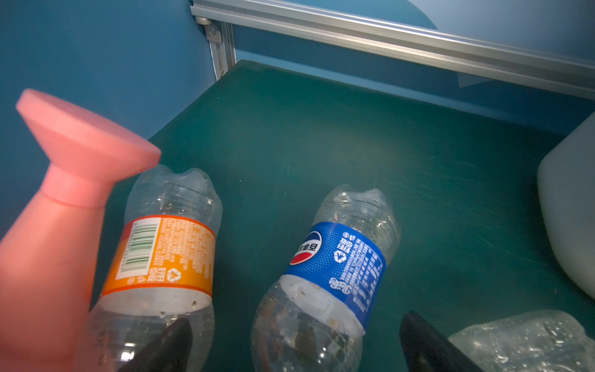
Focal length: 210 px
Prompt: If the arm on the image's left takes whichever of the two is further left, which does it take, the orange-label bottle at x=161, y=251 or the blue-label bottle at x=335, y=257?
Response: The orange-label bottle.

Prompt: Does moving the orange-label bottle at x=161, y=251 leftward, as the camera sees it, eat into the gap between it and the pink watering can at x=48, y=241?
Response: Yes.

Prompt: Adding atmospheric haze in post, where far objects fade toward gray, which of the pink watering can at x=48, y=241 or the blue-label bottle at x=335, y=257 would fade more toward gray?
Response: The blue-label bottle.

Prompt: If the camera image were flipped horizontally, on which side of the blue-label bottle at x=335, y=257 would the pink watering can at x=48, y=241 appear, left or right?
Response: Right.

